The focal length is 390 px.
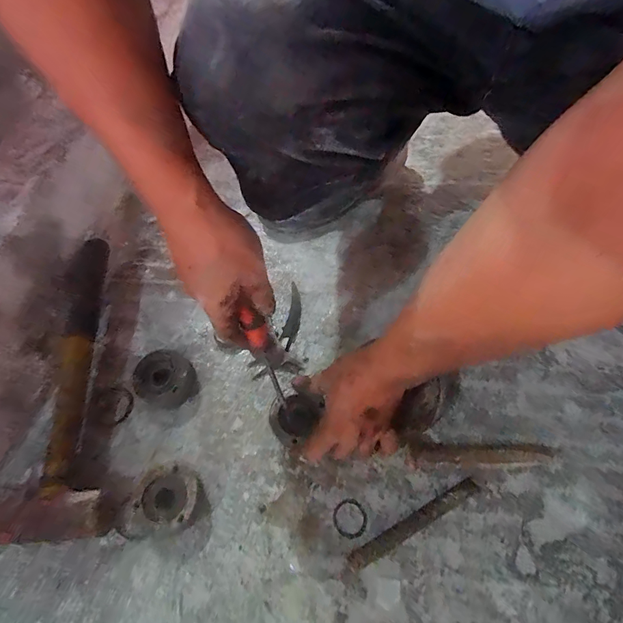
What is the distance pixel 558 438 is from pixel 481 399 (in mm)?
86

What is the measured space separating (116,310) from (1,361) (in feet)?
0.461

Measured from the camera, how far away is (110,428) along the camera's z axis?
1.508 ft

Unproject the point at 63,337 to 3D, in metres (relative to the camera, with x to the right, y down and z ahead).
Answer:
(-0.314, 0.032, 0.493)

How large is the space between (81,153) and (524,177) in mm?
572

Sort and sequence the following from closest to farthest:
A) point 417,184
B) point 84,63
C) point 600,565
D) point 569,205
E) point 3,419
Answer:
1. point 569,205
2. point 84,63
3. point 600,565
4. point 3,419
5. point 417,184

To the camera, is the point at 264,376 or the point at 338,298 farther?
the point at 338,298

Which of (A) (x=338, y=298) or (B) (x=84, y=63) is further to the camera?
(A) (x=338, y=298)

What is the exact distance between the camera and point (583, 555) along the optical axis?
376 millimetres

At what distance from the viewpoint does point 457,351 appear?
0.273 m

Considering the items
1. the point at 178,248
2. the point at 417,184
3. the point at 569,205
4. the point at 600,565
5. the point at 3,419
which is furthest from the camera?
the point at 417,184

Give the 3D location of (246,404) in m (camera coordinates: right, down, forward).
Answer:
(-0.079, 0.113, 0.474)

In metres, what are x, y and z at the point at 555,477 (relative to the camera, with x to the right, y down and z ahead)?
(0.258, 0.175, 0.413)

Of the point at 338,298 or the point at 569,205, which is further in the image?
the point at 338,298

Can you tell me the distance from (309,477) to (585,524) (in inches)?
11.09

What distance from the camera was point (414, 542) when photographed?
390mm

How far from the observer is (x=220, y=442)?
451mm

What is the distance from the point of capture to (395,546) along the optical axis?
391 mm

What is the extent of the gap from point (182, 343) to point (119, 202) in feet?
0.812

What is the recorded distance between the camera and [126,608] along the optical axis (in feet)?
1.230

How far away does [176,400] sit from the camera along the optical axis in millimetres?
479

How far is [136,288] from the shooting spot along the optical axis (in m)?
0.559

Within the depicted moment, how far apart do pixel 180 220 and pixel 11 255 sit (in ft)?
1.020
